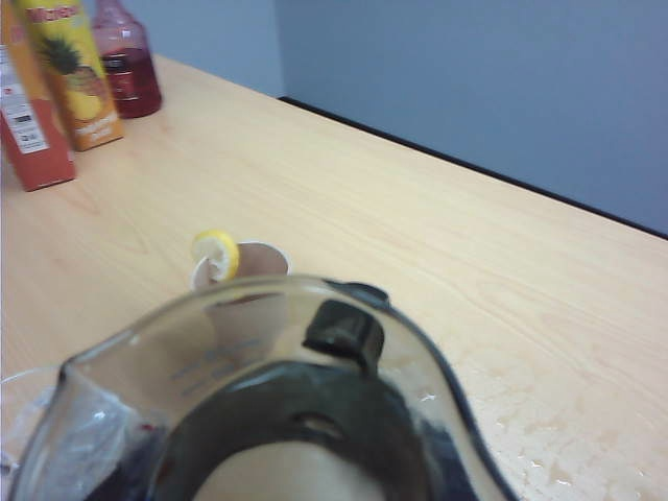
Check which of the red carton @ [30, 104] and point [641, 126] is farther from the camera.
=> Point [641, 126] sits farther back.
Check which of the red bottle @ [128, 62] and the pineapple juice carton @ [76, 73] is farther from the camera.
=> The red bottle sits farther back.
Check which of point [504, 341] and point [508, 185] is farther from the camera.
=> Point [508, 185] sits farther back.
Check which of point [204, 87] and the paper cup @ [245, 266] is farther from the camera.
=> Point [204, 87] sits farther back.
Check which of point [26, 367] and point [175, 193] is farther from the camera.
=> Point [175, 193] sits farther back.
